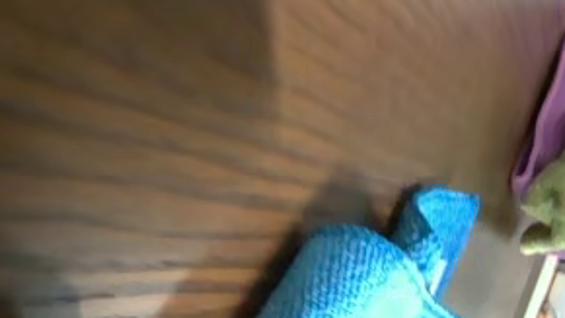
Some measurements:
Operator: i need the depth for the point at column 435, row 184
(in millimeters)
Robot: Along the camera's viewing axis, the point at column 435, row 184 is 267 mm out.
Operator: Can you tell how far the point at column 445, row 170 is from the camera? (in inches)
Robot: The point at column 445, row 170 lies at roughly 10.7 in from the camera.
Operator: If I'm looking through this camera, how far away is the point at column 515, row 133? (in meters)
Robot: The point at column 515, row 133 appears at a camera distance of 0.394 m.
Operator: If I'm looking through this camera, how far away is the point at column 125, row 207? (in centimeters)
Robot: Looking through the camera, the point at column 125, row 207 is about 10.0 cm away.
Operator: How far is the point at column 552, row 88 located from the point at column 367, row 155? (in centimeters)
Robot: The Euclidean distance from the point at column 552, row 88 to the point at column 367, row 155 measures 28.3 cm.
